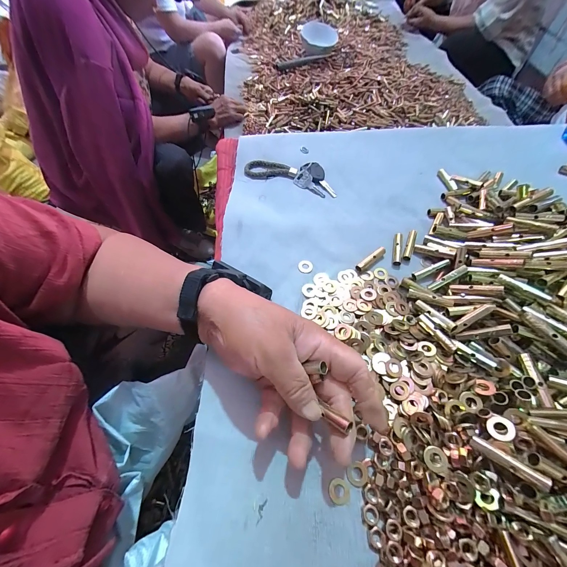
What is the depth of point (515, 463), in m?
0.176
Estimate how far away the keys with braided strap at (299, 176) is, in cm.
37.9
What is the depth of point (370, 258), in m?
0.301
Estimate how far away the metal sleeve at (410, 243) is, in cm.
31.6
